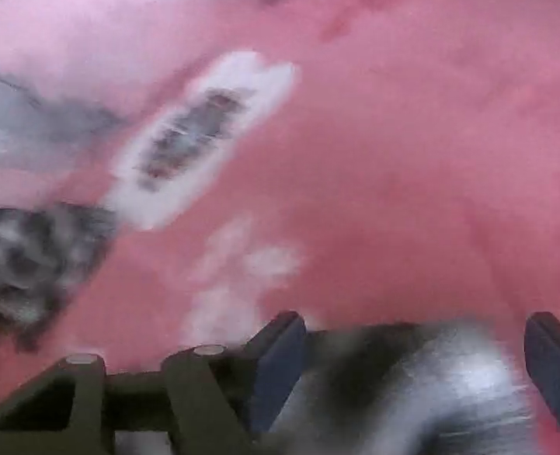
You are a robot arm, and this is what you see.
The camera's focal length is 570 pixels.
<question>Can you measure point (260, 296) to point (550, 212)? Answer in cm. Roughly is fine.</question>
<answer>The distance is about 14 cm.</answer>
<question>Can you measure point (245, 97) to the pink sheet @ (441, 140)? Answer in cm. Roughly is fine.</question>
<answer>The distance is about 27 cm.</answer>
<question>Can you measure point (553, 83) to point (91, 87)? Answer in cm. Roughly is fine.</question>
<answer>The distance is about 52 cm.</answer>
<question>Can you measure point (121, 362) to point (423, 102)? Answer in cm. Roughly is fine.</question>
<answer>The distance is about 23 cm.</answer>
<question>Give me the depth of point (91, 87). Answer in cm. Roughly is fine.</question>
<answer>Maybe 63 cm.</answer>
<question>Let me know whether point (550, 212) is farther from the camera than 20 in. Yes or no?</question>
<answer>No</answer>
